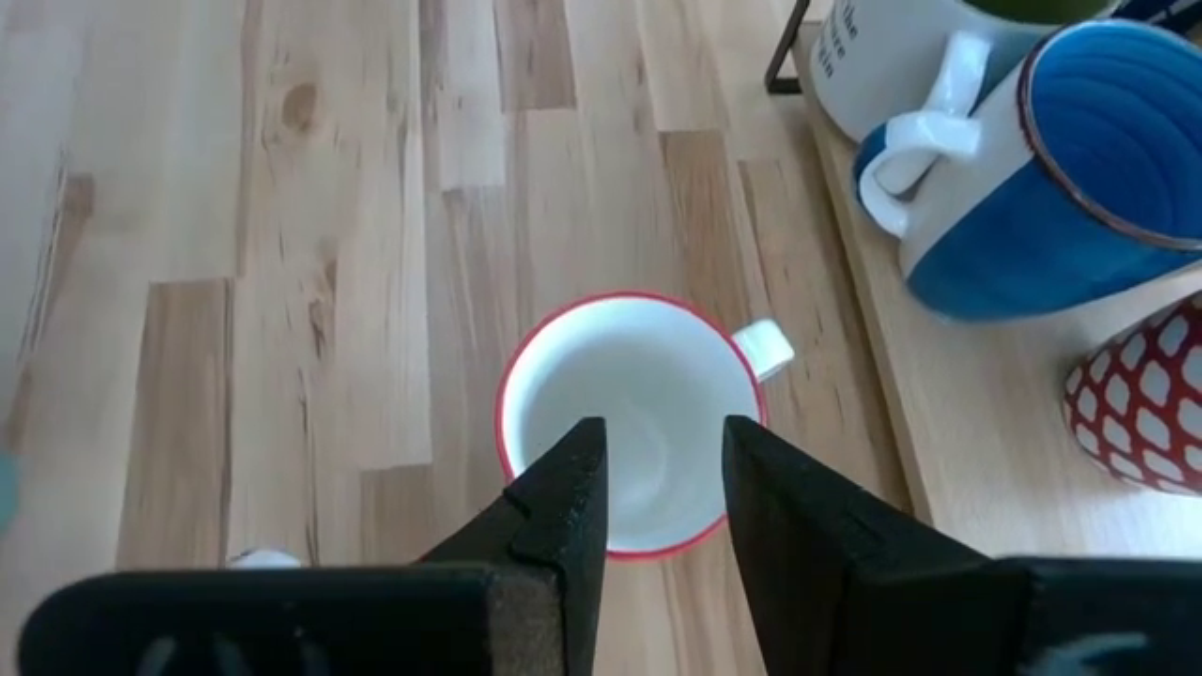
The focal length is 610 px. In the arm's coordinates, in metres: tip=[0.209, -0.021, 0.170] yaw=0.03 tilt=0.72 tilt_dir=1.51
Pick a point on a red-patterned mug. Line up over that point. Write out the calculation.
Red-patterned mug: at (1133, 387)
Where the gripper would land: (603, 521)
Gap right in the image ≈ 0.196 m
Gap up in the image ≈ 0.044 m
Image right, in the arm's axes = (cos(yaw), sin(yaw)) = (cos(0.03), sin(0.03)) = (1.000, 0.030)
Image up, in the arm's axes = (-sin(yaw), cos(yaw)) = (-0.030, 1.000)
Move = gap right × image right + gap up × image up = 0.196 × (1.000, 0.030) + 0.044 × (-0.030, 1.000) = (0.195, 0.050) m
Target = tip + move = (0.209, -0.021) + (0.195, 0.050) = (0.404, 0.029) m
Length of the move = √(0.195² + 0.050²) = 0.201 m
Already lined up (within 0.02 m)? 0.201 ≥ 0.02, so no
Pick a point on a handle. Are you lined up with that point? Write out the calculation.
Handle: at (761, 340)
Where the gripper would land: (603, 521)
Gap right in the image ≈ 0.049 m
Gap up in the image ≈ 0.054 m
Image right, in the arm's axes = (cos(yaw), sin(yaw)) = (cos(0.03), sin(0.03)) = (1.000, 0.030)
Image up, in the arm's axes = (-sin(yaw), cos(yaw)) = (-0.030, 1.000)
Move = gap right × image right + gap up × image up = 0.049 × (1.000, 0.030) + 0.054 × (-0.030, 1.000) = (0.047, 0.055) m
Target = tip + move = (0.209, -0.021) + (0.047, 0.055) = (0.256, 0.034) m
Length of the move = √(0.047² + 0.055²) = 0.072 m
Lined up (within 0.02 m)? 0.072 ≥ 0.02, so no
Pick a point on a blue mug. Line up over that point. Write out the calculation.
Blue mug: at (1048, 218)
Where the gripper would land: (603, 521)
Gap right in the image ≈ 0.132 m
Gap up in the image ≈ 0.083 m
Image right, in the arm's axes = (cos(yaw), sin(yaw)) = (cos(0.03), sin(0.03)) = (1.000, 0.030)
Image up, in the arm's axes = (-sin(yaw), cos(yaw)) = (-0.030, 1.000)
Move = gap right × image right + gap up × image up = 0.132 × (1.000, 0.030) + 0.083 × (-0.030, 1.000) = (0.130, 0.087) m
Target = tip + move = (0.209, -0.021) + (0.130, 0.087) = (0.339, 0.066) m
Length of the move = √(0.130² + 0.087²) = 0.156 m
Already lined up (within 0.02 m)? 0.156 ≥ 0.02, so no
